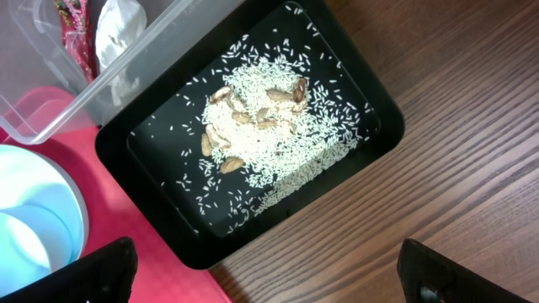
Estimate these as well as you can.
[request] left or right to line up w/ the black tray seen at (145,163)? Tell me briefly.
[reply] Left!
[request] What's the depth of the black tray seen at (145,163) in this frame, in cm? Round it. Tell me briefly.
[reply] It's 32 cm away.
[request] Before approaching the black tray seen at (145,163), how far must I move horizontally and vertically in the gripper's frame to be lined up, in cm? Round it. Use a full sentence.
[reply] Move the gripper 15 cm to the left and 8 cm down.
